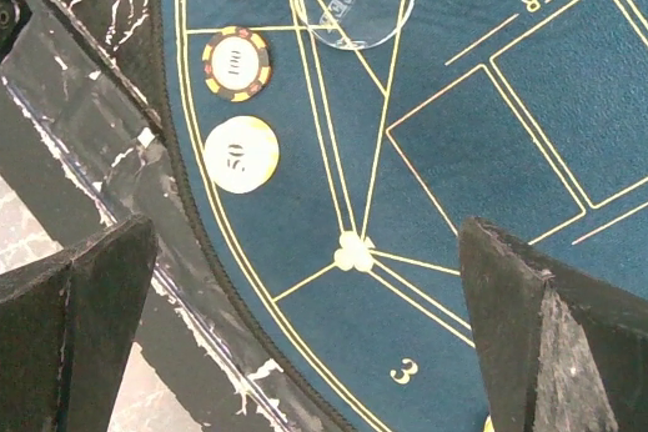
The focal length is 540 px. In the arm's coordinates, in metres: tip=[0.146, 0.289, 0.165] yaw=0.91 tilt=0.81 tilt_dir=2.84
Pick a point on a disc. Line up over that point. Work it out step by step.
Disc: pixel (236, 64)
Spot straight below the gripper: (409, 162)
Gap right in the image ≈ -0.094 m
Gap up in the image ≈ 0.052 m
Image right, in the arm's axes = (cos(yaw), sin(yaw)) = (cos(0.91), sin(0.91)) = (0.614, 0.790)
Image up, in the arm's axes = (-sin(yaw), cos(yaw)) = (-0.790, 0.614)
Move = gap right * image right + gap up * image up = -0.094 * (0.614, 0.790) + 0.052 * (-0.790, 0.614) = (-0.099, -0.042) m
New position = tip + move = (0.146, 0.289) + (-0.099, -0.042) = (0.047, 0.247) m
Distance to move = sqrt((-0.099)^2 + (-0.042)^2) = 0.108 m
Lined up before the move (within 0.02 m)? 0.108 >= 0.02, so no
